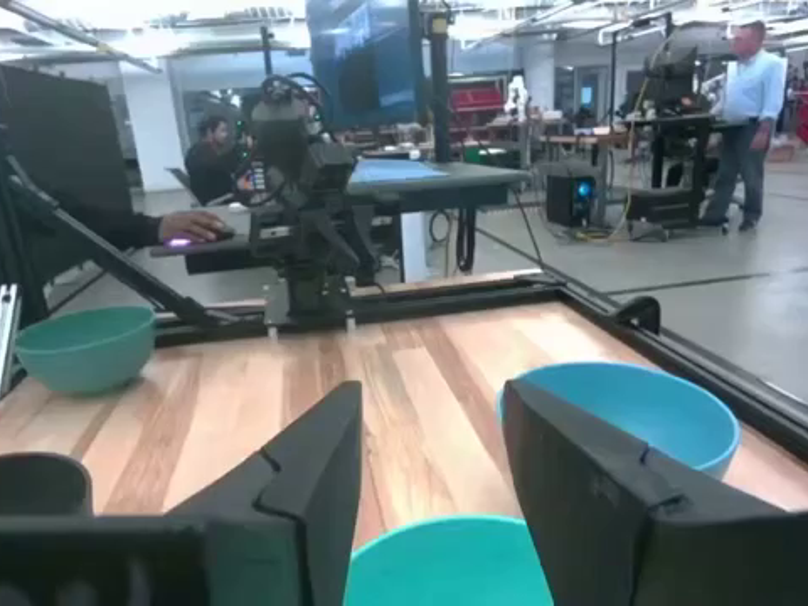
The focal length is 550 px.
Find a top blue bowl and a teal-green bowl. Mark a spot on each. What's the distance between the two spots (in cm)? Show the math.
Top blue bowl: at (650, 403), depth ≈ 40.9 cm
Teal-green bowl: at (85, 350), depth ≈ 56.2 cm
Offset in the image plane ≈ 51.0 cm
Depth offset = 56.2 − 40.9 = 15.3 cm
Distance = √(offset in the image plane² + depth offset²) = √(51.0² + 15.3²) = 53.2 cm
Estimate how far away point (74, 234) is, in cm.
68.5
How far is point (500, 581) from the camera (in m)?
0.277
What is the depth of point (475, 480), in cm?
42.2
